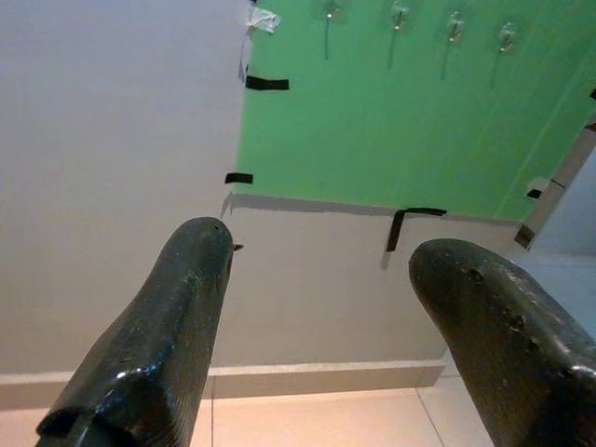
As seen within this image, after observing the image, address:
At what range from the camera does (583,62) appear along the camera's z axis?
574 millimetres

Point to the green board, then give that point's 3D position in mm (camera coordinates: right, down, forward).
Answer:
[391, 120], at (149, -152, 575)

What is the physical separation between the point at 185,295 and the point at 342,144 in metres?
0.541

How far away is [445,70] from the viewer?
1.791ft

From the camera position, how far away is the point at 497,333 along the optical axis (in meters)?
0.069

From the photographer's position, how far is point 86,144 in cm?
53.5

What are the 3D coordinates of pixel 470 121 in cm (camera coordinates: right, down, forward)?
(28.3, -15.7, 59.7)

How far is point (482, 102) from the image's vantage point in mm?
583

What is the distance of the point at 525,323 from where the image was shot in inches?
2.52

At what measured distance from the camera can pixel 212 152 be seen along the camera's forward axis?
0.563 metres

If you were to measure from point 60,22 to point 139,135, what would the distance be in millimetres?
156

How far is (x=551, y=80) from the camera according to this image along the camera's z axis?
581mm

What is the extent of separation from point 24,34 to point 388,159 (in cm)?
52.0

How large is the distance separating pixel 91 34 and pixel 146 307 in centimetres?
52.1

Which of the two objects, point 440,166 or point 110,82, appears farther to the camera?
point 440,166

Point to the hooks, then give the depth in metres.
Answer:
(399, 16), 0.497 metres

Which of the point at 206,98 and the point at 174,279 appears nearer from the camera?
the point at 174,279

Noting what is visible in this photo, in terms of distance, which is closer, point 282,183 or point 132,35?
point 132,35

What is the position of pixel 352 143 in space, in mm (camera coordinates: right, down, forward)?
(91, -118, 586)
